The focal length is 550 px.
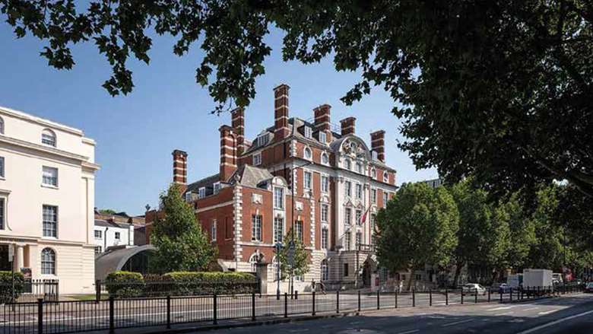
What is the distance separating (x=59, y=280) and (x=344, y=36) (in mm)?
36457

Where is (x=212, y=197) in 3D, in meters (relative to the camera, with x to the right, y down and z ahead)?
(-9.06, 3.28, 59.38)

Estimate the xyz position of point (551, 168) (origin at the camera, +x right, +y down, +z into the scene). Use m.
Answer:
(7.80, 0.05, 16.84)

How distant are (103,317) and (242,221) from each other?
35851 millimetres

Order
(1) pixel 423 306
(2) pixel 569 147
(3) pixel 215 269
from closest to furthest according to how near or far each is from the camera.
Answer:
1. (2) pixel 569 147
2. (1) pixel 423 306
3. (3) pixel 215 269

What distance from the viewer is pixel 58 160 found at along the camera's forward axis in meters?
41.4

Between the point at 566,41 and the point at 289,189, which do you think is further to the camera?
the point at 289,189

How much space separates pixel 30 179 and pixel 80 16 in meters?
33.9

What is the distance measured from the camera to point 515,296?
159 ft

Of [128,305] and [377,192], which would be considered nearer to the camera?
[128,305]

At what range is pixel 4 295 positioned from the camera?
2866 centimetres

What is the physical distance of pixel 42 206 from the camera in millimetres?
40000

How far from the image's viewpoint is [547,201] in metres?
31.8

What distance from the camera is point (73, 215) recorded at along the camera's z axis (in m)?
42.2

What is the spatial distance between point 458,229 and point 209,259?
28.1 metres

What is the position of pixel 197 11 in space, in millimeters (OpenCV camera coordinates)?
(-1872, -2926, 10391)

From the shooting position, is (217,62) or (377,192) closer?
(217,62)

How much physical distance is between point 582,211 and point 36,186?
115ft

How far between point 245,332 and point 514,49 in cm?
1177

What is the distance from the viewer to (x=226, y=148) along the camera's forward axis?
64875 millimetres

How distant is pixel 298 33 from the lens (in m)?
11.6

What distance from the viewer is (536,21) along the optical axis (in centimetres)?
1430

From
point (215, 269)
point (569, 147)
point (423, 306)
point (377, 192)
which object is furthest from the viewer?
point (377, 192)
